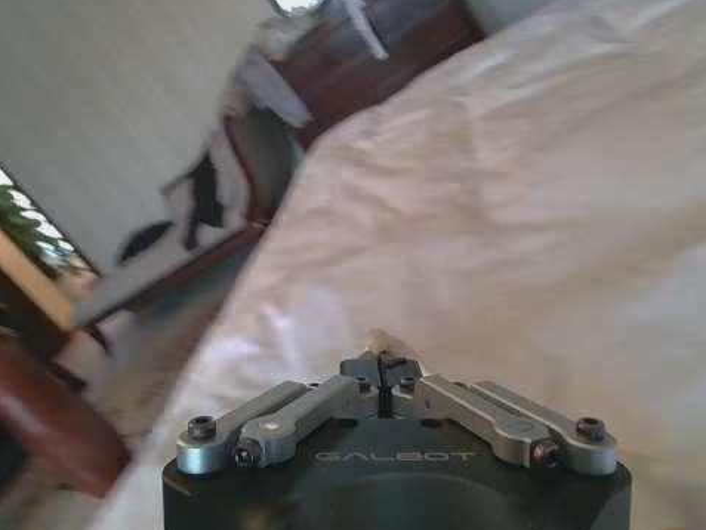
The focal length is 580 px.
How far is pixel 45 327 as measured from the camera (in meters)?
4.86

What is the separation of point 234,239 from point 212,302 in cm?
42.0

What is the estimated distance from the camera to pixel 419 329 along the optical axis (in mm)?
581

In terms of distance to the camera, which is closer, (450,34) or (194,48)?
(450,34)

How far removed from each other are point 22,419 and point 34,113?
3757 millimetres

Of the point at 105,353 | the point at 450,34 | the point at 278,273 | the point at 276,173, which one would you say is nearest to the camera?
the point at 278,273

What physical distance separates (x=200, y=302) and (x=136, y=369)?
21.65 inches

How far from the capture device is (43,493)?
8.481 ft

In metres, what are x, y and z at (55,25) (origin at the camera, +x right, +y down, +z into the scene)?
(-1.895, -1.524, 3.570)

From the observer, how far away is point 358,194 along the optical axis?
105.5cm

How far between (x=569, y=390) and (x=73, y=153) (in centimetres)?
427.8

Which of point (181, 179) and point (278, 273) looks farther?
point (181, 179)

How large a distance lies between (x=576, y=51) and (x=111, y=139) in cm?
360.6

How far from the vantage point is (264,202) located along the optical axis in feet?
10.46

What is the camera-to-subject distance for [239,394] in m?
0.69

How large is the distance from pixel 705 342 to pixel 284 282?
612mm

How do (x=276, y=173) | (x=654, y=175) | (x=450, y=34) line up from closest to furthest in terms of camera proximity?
(x=654, y=175) → (x=450, y=34) → (x=276, y=173)

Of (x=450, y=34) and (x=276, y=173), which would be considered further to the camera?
(x=276, y=173)

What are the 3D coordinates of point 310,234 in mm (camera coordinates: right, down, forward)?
(-77, -55, 1030)

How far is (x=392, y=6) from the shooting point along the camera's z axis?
2.83 meters

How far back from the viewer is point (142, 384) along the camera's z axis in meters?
2.98

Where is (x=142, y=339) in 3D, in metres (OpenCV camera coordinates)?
(-1.331, 0.471, 3.677)

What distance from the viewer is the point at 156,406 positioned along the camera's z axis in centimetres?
263.4
